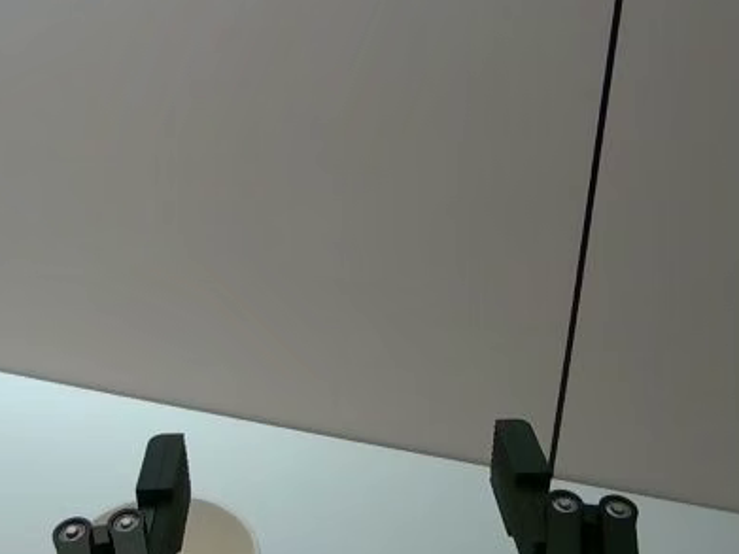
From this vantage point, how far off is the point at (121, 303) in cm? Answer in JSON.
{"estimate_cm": 59.6}
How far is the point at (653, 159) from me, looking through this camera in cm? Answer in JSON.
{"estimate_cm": 45.7}
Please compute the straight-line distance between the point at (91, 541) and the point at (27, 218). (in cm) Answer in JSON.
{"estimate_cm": 51.1}
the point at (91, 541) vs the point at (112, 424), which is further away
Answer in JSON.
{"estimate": "point at (112, 424)"}
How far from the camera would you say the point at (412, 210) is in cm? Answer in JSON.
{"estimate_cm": 50.7}
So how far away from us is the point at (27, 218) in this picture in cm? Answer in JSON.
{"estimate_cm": 58.2}
